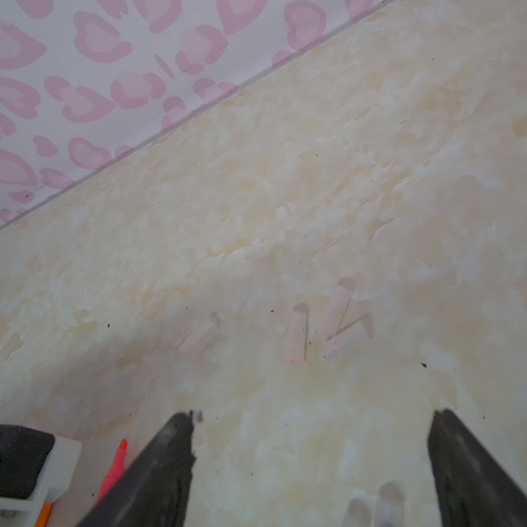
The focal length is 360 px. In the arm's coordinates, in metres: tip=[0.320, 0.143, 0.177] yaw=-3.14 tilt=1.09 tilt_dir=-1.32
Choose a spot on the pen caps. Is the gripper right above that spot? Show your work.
Pen caps: at (296, 333)
Spot straight below the gripper: (423, 454)
Offset right in the picture: about -0.086 m
Offset up in the picture: about 0.081 m
Picture right, in the arm's axes = (cos(yaw), sin(yaw)) = (cos(-3.14), sin(-3.14)) = (-1.000, -0.002)
Picture up, in the arm's axes = (-sin(yaw), cos(yaw)) = (0.002, -1.000)
Move = offset right * picture right + offset up * picture up = -0.086 * (-1.000, -0.002) + 0.081 * (0.002, -1.000) = (0.086, -0.081) m
New position = tip + move = (0.320, 0.143) + (0.086, -0.081) = (0.406, 0.062) m
Distance to move = sqrt(0.086^2 + (-0.081)^2) = 0.118 m
Lined up (within 0.02 m)? 0.118 >= 0.02, so no
